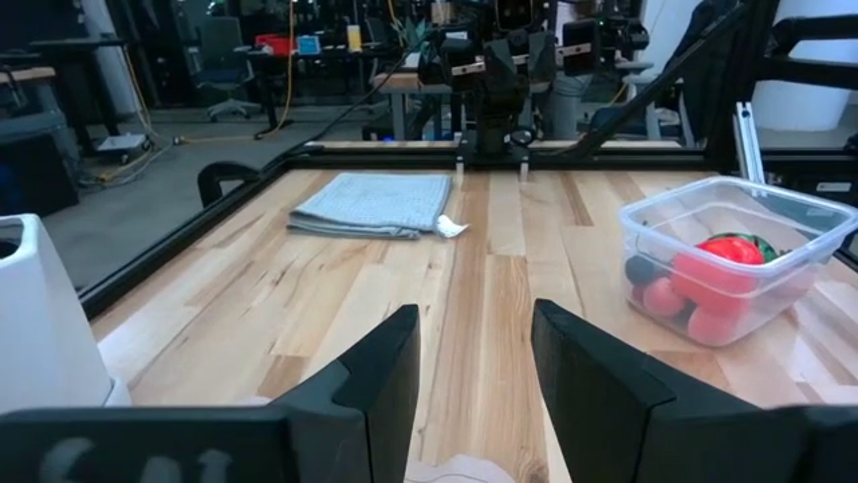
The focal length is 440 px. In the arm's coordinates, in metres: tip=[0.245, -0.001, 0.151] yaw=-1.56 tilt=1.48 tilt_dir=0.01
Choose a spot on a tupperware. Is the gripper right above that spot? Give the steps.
Tupperware: pixel (731, 262)
Going straight down, the gripper lands: below the picture
Gap right in the picture ≈ 0.188 m
Gap up in the picture ≈ 0.166 m
Picture right, in the arm's axes = (cos(yaw), sin(yaw)) = (cos(-1.56), sin(-1.56)) = (0.011, -1.000)
Picture up, in the arm's axes = (-sin(yaw), cos(yaw)) = (1.000, 0.011)
Move = gap right × picture right + gap up × picture up = 0.188 × (0.011, -1.000) + 0.166 × (1.000, 0.011) = (0.168, -0.186) m
Goal = tip + move = (0.245, -0.001) + (0.168, -0.186) = (0.413, -0.187) m
Length of the move = √(0.168² + (-0.186)²) = 0.251 m
Lined up (within 0.02 m)? 0.251 ≥ 0.02, so no
